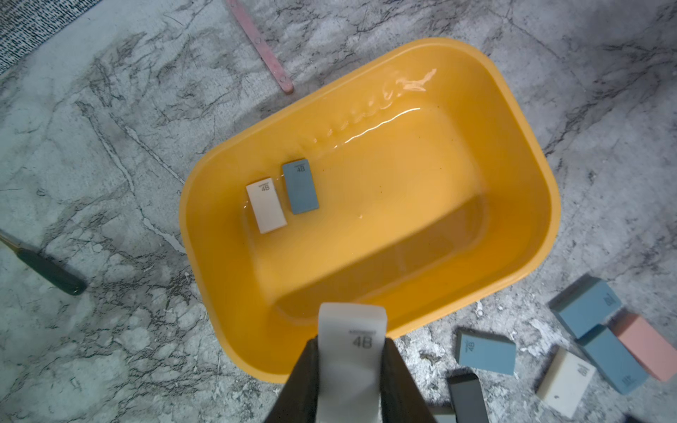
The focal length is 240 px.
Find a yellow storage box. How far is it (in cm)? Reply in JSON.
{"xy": [513, 120], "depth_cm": 15.3}
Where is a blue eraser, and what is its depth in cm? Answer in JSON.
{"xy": [300, 186], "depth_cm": 21.4}
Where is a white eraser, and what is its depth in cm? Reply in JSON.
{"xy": [352, 329], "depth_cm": 7.8}
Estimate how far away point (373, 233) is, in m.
0.216
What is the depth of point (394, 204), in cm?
21.5
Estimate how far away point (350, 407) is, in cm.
7.9
